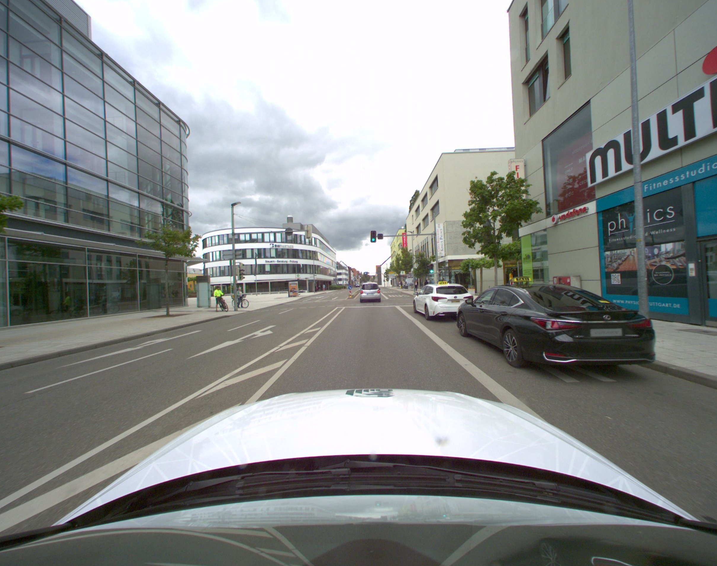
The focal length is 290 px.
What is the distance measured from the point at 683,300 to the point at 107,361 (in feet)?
48.7

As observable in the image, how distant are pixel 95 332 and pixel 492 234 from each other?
60.1ft

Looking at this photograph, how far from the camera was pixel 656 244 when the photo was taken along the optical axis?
26.8 ft

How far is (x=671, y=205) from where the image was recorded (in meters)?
7.74

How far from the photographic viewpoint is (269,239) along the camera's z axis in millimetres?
67821

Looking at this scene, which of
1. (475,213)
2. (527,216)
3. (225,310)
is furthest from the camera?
(225,310)

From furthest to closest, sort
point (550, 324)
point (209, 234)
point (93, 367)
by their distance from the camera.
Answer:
point (209, 234) > point (93, 367) > point (550, 324)

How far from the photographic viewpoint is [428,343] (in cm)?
696

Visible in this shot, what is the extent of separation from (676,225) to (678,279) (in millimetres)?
1469

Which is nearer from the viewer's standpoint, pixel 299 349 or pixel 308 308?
pixel 299 349

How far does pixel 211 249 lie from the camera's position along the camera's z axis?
6891 cm

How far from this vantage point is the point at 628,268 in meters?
9.18

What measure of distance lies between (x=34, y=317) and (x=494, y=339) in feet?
66.9

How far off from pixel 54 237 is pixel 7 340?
228 inches

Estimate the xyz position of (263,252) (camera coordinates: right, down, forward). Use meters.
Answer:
(-23.43, -7.40, 71.84)

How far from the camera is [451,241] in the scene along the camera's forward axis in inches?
1213

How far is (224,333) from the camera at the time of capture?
10.2 meters

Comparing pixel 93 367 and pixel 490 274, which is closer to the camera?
pixel 93 367

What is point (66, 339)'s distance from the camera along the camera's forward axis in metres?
10.5

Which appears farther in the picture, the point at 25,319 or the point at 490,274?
the point at 490,274

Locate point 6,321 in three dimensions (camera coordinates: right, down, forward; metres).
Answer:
(-15.87, 1.73, 13.41)

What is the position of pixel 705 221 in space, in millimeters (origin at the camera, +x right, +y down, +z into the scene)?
(8727, -1541, 6971)

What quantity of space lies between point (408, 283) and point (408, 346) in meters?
36.2
